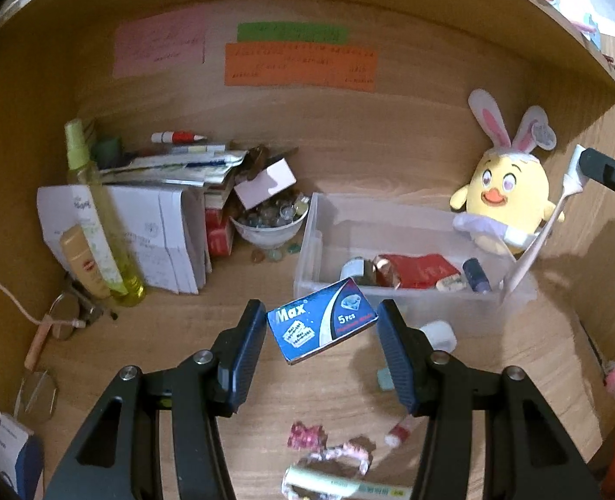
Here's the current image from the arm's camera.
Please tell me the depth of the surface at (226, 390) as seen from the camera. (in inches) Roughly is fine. 3 inches
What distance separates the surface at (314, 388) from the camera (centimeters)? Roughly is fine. 22 centimeters
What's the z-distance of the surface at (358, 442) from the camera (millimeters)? 175 millimeters
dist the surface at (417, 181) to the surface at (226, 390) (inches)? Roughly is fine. 17 inches
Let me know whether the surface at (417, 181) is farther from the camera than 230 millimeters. Yep
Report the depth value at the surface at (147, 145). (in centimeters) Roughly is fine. 32 centimeters
